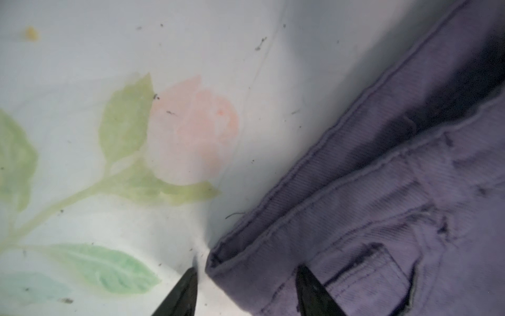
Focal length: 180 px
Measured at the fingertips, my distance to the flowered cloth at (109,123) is 93 mm.
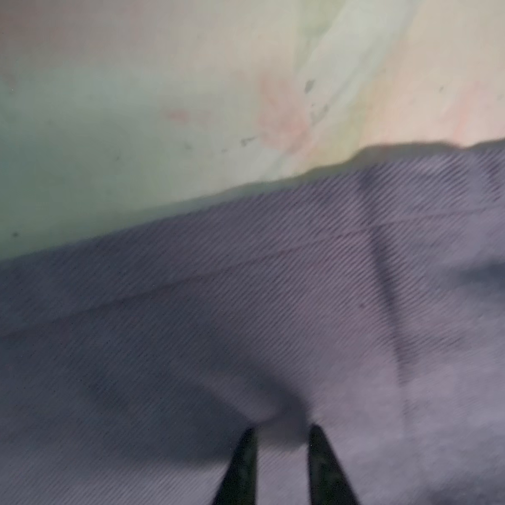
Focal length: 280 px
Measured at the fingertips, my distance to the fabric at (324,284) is 50 mm.
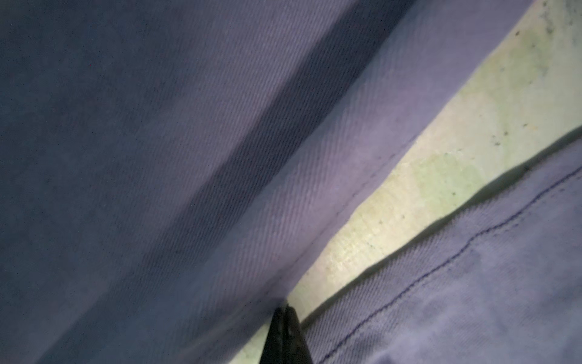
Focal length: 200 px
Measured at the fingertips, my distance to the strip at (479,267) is 95 mm.
